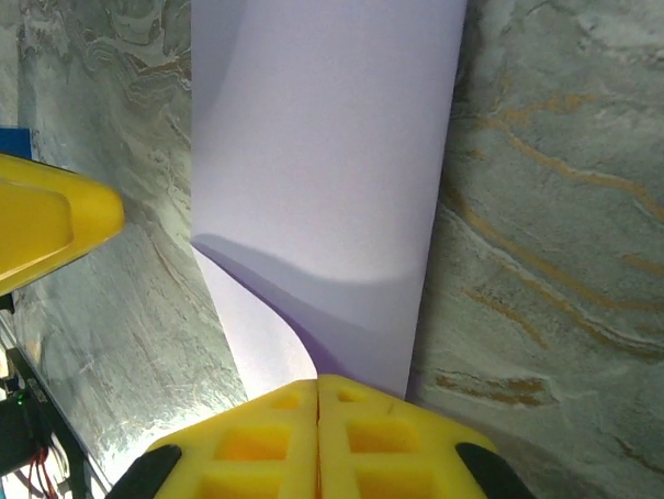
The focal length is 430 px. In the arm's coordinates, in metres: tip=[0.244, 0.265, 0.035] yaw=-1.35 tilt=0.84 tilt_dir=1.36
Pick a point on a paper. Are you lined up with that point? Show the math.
Paper: pixel (324, 69)
Spot straight below the gripper: (372, 370)
Gap right in the picture: about -0.012 m
Gap up in the picture: about 0.073 m
Picture right, in the arm's axes = (cos(yaw), sin(yaw)) = (cos(-1.35), sin(-1.35)) = (0.219, -0.976)
Picture up, in the arm's axes = (-sin(yaw), cos(yaw)) = (0.976, 0.219)
Move = gap right * picture right + gap up * picture up = -0.012 * (0.219, -0.976) + 0.073 * (0.976, 0.219) = (0.069, 0.028) m
New position = tip + move = (0.244, 0.265) + (0.069, 0.028) = (0.313, 0.293) m
Distance to move = sqrt(0.069^2 + 0.028^2) = 0.074 m
Lined up (within 0.02 m)? 0.074 >= 0.02, so no
